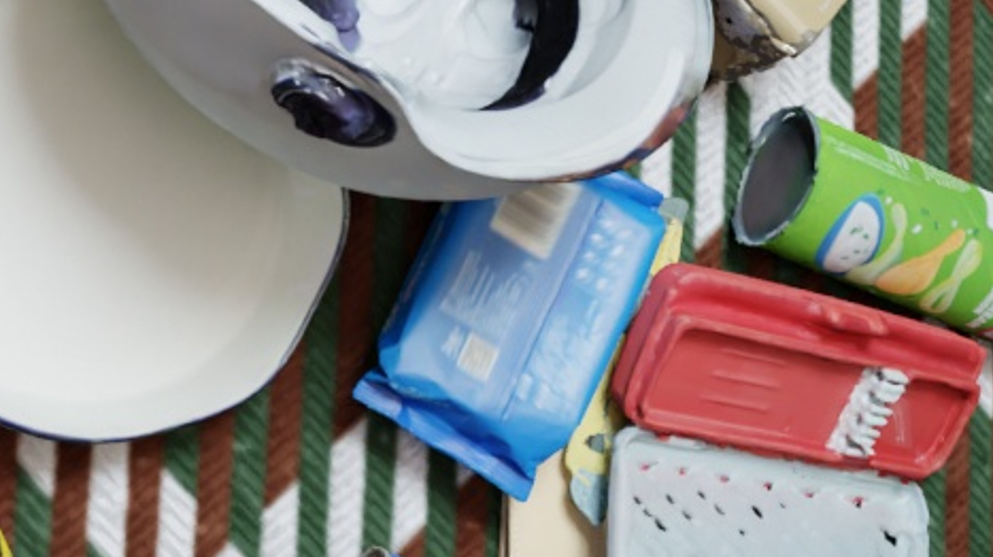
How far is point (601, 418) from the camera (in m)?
0.872
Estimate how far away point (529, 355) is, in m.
0.821
